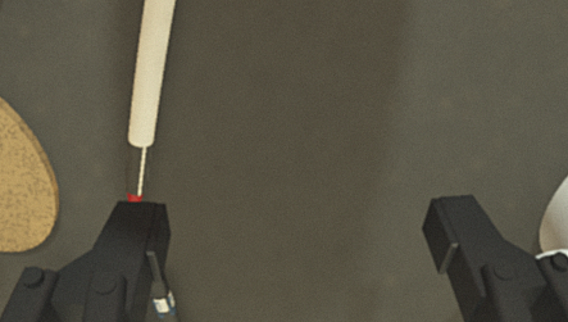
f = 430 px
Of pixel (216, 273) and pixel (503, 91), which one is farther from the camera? Pixel (216, 273) is farther.
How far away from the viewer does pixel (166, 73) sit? About 127 mm.
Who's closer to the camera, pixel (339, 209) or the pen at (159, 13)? The pen at (159, 13) is in front.
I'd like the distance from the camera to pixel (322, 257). About 176 mm.
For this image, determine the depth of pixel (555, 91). Maybe 132 mm.
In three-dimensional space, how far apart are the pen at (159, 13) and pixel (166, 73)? I'd say 23 mm.
